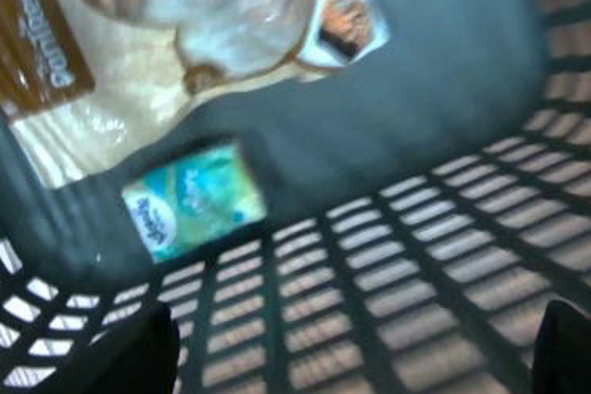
The teal pack has a width of 0.073 meters.
The teal pack has a depth from the camera of 0.308 meters.
In the real scene, the teal pack near (x=196, y=200) and the tan snack bag near (x=124, y=7) are separated by 0.116 meters, point to point.
